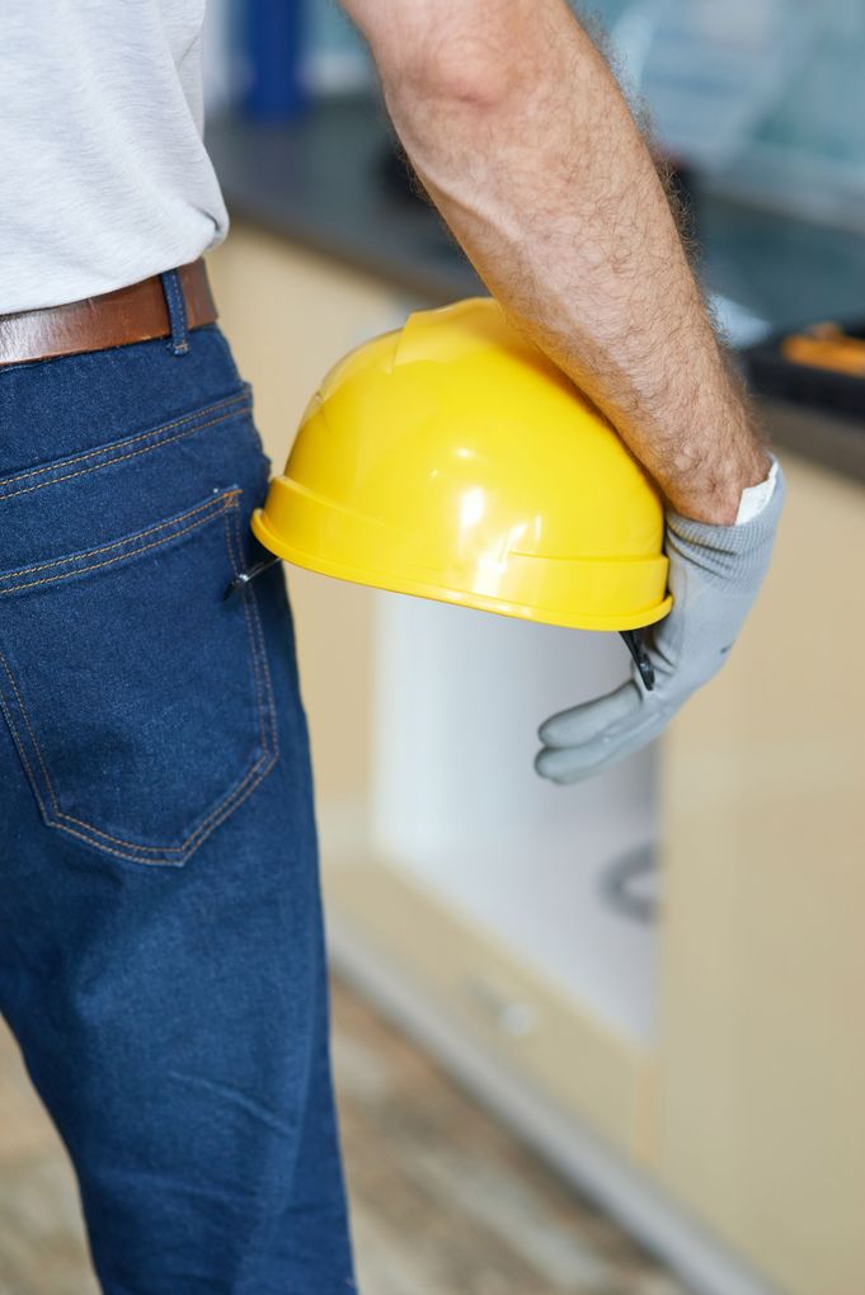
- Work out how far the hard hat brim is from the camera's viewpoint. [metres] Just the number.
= 1.62
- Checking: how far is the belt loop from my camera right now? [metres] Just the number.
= 1.68
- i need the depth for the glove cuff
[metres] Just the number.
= 1.70
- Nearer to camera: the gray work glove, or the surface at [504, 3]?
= surface at [504, 3]
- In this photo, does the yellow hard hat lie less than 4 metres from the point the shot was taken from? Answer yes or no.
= yes
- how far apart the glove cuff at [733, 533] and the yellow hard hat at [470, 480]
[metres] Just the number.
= 0.18
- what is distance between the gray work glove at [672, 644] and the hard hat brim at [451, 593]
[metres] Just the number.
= 0.20
